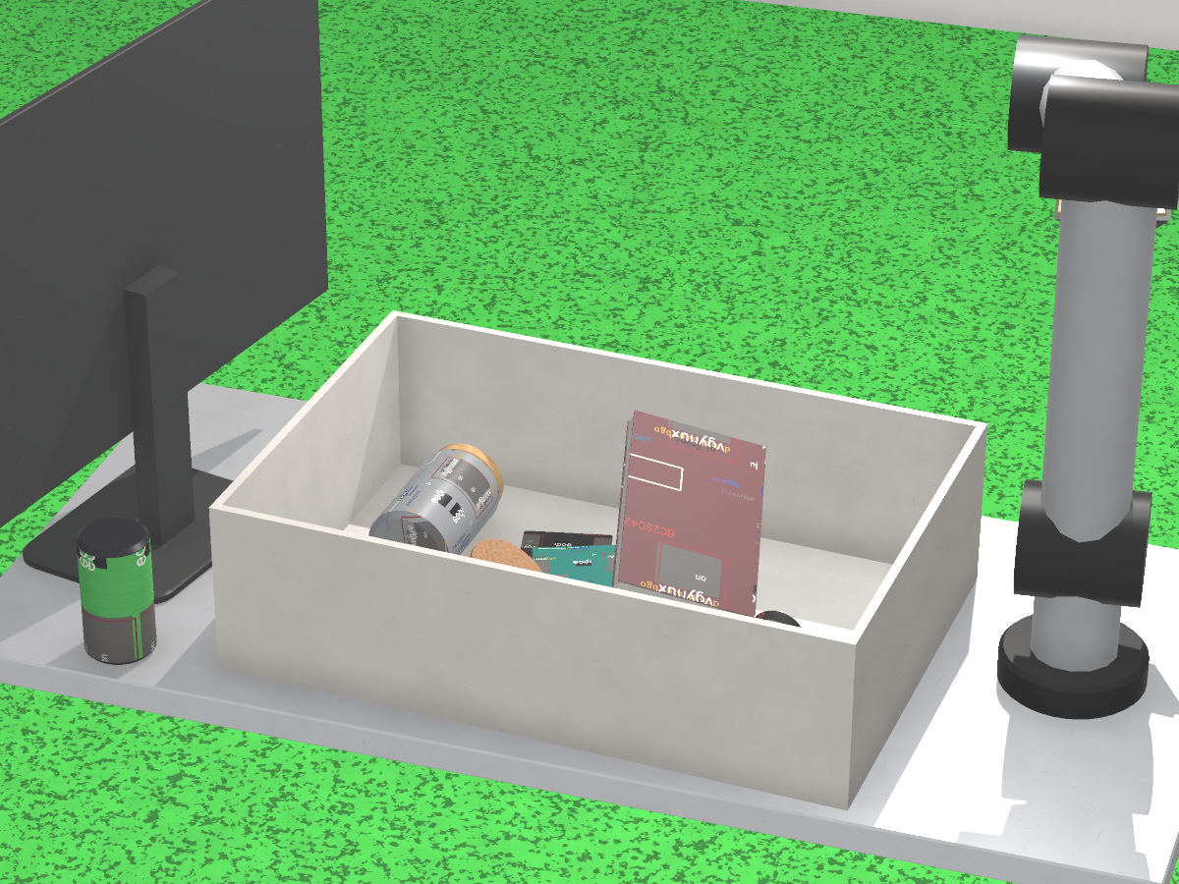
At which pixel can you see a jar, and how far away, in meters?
(443, 501), 3.426 meters

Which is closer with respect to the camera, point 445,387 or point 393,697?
point 393,697

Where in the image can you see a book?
(690, 516)

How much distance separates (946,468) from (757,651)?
0.396 metres

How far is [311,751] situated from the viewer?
15.377 ft

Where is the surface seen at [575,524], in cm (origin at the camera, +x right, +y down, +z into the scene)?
(-1.4, 8.0, 353.9)

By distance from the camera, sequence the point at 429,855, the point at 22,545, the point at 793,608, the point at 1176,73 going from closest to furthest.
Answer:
the point at 793,608, the point at 429,855, the point at 22,545, the point at 1176,73

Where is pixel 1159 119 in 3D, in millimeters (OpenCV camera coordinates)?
(458, -259, 2938)

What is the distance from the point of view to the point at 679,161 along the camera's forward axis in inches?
243.91

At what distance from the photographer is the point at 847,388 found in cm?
551.7

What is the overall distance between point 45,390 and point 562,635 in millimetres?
531

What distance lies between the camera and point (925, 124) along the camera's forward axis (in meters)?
6.328

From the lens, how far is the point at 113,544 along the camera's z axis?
327.8 cm

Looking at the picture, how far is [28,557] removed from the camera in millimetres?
3472

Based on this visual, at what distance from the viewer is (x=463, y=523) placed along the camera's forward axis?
3434 millimetres

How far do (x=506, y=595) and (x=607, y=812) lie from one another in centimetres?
145.1

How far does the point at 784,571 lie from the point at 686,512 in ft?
0.587

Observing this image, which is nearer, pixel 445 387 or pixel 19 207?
pixel 19 207

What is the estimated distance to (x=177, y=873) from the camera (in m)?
4.462
